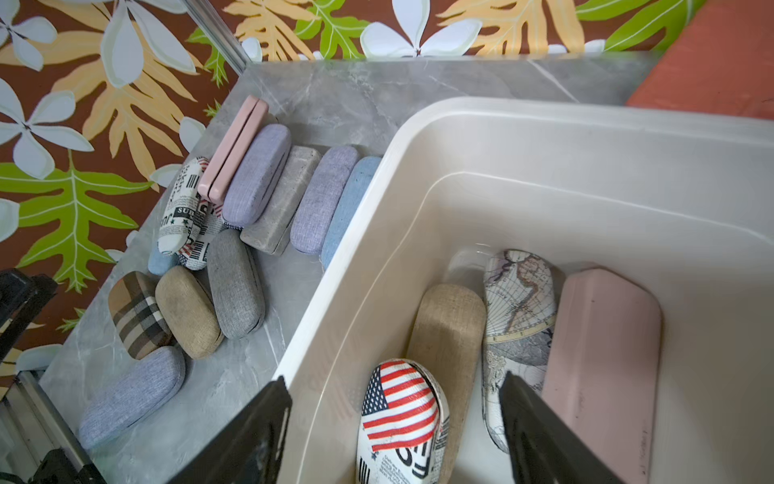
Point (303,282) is 0 millimetres above the work surface.
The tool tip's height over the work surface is 203 millimetres.
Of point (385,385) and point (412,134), point (385,385) is lower.
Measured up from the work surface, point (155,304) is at 27 millimetres.
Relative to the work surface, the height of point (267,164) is 63 millimetres.
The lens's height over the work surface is 306 millimetres.
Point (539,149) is 155 millimetres above the work surface.
